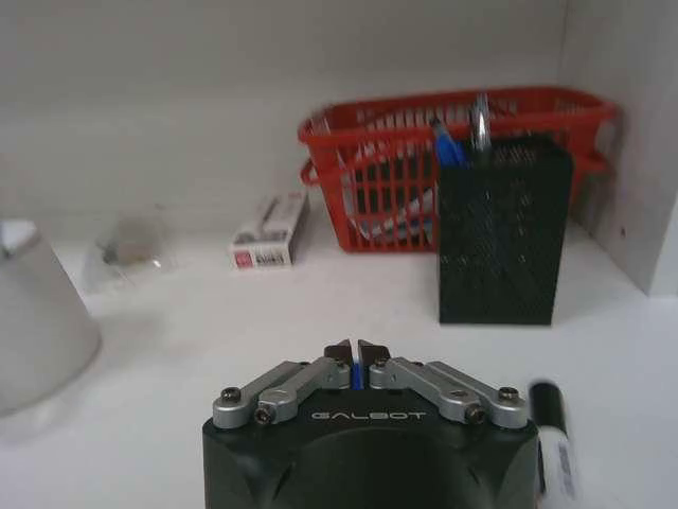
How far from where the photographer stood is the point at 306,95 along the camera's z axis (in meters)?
0.477

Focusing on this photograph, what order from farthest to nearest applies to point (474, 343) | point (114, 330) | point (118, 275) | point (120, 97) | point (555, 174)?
point (120, 97), point (118, 275), point (114, 330), point (474, 343), point (555, 174)

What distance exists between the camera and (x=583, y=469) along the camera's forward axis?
0.182m

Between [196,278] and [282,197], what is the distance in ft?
0.503

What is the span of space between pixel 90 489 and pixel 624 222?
1.260 feet

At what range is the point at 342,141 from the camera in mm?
317

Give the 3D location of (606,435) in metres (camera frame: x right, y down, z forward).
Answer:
(0.130, 0.084, 0.195)

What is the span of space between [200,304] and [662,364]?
0.313m

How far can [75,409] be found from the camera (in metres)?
0.247

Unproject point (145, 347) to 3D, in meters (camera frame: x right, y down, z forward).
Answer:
(-0.135, 0.064, 0.295)

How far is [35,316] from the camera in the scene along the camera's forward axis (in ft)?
0.808

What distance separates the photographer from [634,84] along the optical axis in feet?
0.965

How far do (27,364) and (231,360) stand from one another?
11.8 centimetres

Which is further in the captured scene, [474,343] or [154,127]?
[154,127]

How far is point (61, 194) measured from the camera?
23.16 inches

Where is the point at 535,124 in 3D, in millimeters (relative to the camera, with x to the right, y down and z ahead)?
(144, -95, 294)

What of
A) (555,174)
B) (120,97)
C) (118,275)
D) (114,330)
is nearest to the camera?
(555,174)

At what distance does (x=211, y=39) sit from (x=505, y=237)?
0.399m

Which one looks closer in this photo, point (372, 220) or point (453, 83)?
point (372, 220)

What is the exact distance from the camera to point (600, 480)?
0.580 ft

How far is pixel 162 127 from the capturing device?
0.519 meters

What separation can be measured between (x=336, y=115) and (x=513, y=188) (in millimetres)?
277
